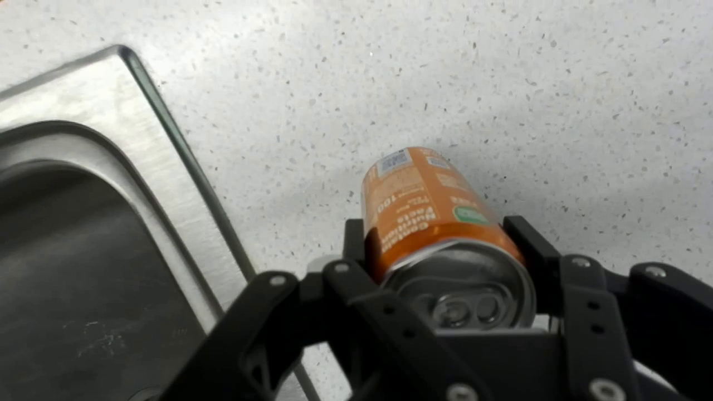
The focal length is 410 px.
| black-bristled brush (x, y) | Black-bristled brush not visible |
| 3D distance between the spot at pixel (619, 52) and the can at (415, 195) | 15 cm |
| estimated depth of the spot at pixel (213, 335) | 9 cm |
